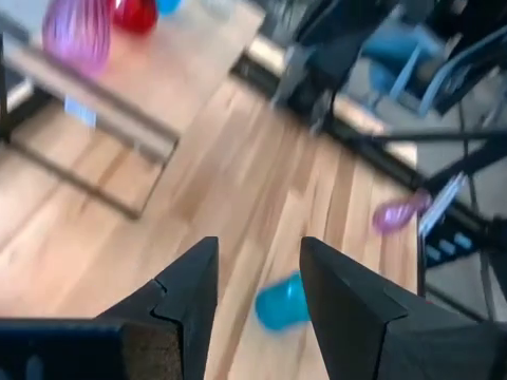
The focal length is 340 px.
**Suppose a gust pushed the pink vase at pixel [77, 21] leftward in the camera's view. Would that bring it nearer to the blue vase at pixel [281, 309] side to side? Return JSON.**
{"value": "no"}

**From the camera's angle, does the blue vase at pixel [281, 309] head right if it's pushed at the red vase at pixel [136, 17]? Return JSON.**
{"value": "no"}

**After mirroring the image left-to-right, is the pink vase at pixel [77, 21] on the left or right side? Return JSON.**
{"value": "right"}

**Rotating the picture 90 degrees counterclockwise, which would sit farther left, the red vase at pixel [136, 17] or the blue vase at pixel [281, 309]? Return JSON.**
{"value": "the red vase"}

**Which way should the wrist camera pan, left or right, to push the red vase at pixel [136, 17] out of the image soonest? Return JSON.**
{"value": "right"}

